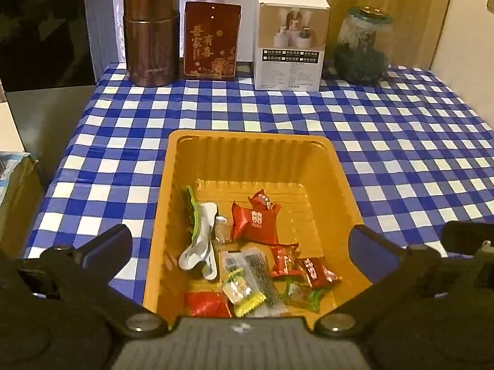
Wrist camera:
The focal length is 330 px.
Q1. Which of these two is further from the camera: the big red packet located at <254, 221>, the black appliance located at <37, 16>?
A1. black appliance

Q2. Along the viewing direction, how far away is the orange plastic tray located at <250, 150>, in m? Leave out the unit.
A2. 0.44

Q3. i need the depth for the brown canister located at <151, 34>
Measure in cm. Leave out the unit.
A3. 59

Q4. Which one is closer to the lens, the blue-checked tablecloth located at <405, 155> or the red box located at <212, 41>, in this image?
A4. blue-checked tablecloth

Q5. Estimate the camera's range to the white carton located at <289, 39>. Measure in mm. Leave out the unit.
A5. 603

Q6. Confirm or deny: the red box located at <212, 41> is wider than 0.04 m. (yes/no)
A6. yes

